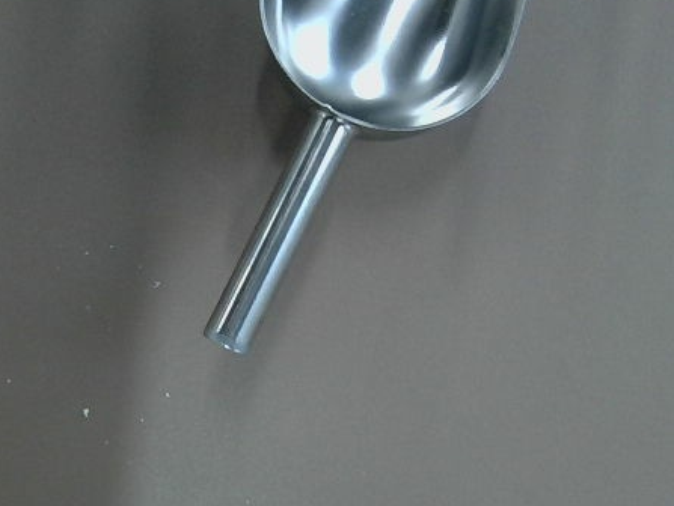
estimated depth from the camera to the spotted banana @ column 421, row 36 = no spotted banana in this image
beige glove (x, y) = beige glove not visible
